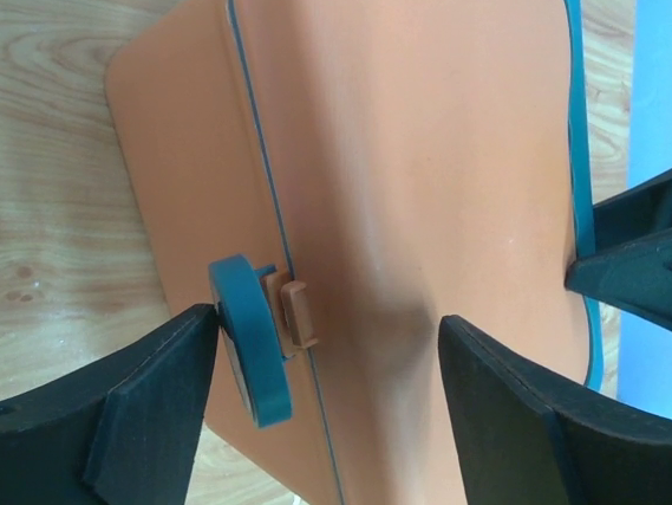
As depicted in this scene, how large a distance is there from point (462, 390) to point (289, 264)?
6.0 centimetres

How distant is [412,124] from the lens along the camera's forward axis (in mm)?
145

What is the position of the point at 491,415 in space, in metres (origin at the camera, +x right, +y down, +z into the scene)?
(0.031, 0.032, 0.101)

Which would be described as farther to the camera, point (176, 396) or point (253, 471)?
point (253, 471)

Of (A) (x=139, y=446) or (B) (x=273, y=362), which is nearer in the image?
(A) (x=139, y=446)

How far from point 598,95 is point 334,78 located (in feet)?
1.86

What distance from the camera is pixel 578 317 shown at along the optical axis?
0.23m

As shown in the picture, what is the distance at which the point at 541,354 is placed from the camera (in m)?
0.20

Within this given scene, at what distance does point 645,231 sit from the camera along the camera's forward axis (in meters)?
0.25

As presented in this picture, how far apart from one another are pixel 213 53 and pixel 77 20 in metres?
0.12

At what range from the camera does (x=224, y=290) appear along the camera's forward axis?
0.13 metres

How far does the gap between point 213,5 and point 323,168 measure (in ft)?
0.18

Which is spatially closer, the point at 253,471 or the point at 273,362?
the point at 273,362

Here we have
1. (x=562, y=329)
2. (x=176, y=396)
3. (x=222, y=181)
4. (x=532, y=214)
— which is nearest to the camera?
(x=176, y=396)

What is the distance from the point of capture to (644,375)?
2.391 feet

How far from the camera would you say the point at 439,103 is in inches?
6.00

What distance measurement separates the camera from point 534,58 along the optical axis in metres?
0.19

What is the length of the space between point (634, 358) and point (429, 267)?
2.368ft

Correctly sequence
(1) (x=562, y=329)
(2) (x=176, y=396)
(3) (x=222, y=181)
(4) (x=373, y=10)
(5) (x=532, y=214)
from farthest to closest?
1. (1) (x=562, y=329)
2. (5) (x=532, y=214)
3. (3) (x=222, y=181)
4. (4) (x=373, y=10)
5. (2) (x=176, y=396)

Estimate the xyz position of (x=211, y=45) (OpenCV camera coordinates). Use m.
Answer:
(-0.035, -0.059, 0.145)

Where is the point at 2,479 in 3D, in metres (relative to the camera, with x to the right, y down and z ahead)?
(-0.036, 0.024, 0.053)

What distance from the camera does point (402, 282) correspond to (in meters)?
0.15
